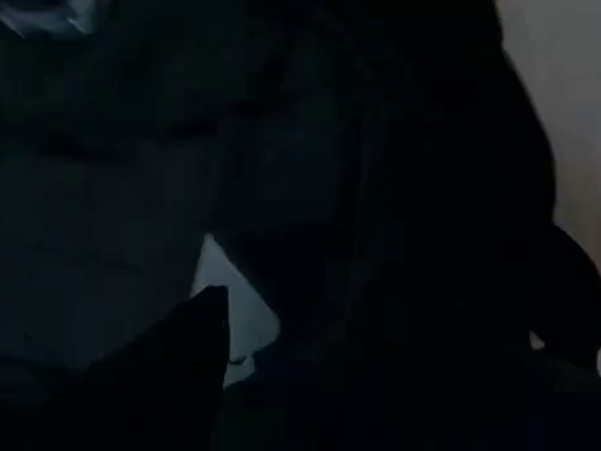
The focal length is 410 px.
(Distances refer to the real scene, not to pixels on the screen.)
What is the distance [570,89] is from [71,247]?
0.801 ft

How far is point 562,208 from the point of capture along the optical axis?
0.490ft

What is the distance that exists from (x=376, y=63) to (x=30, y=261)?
8.89 inches

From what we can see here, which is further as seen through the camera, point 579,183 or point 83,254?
point 83,254

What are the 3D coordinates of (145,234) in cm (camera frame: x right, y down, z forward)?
(-8.0, 0.5, 20.5)

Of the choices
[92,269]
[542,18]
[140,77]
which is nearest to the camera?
[542,18]

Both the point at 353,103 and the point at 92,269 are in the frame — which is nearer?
the point at 353,103

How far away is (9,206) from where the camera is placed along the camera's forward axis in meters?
0.23

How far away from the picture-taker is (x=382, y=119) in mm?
146

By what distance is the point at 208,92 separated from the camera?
0.18 m

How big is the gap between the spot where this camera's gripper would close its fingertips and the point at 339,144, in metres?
0.07

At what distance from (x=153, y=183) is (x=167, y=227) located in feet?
0.08

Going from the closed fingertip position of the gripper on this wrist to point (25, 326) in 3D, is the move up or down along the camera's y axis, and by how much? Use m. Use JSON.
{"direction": "down", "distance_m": 0.045}

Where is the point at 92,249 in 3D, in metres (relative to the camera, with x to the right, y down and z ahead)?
(-0.118, 0.014, 0.220)

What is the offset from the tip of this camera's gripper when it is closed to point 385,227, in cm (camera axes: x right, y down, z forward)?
(2.8, -2.0, 3.1)

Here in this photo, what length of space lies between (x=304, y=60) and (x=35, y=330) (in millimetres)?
229

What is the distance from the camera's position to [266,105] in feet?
0.57

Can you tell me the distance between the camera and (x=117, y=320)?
219 mm

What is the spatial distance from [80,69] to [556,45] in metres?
0.20

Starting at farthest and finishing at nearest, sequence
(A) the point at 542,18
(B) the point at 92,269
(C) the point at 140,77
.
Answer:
1. (B) the point at 92,269
2. (C) the point at 140,77
3. (A) the point at 542,18

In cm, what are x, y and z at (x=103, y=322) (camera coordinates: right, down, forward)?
(-11.3, 5.6, 22.3)

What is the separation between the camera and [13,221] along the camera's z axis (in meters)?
0.23

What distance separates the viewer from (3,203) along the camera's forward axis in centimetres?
23.2

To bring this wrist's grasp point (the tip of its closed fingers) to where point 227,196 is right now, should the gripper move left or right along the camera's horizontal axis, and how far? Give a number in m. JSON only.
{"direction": "left", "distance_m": 0.035}

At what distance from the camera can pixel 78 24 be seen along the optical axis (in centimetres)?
18.8

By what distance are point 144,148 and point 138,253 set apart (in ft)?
0.18
